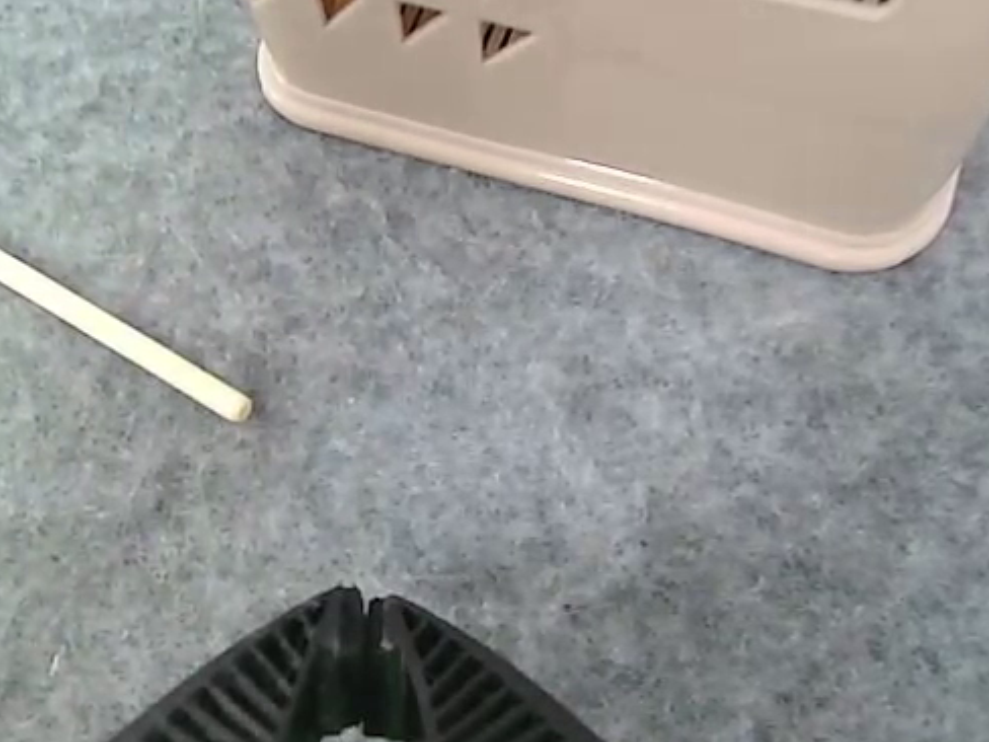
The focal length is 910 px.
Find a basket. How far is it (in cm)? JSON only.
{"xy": [789, 118], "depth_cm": 15.1}
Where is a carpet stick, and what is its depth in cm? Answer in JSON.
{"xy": [217, 396], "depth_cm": 17.5}
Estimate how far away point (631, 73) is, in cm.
15.5
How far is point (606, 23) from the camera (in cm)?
14.7
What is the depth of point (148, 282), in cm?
19.0
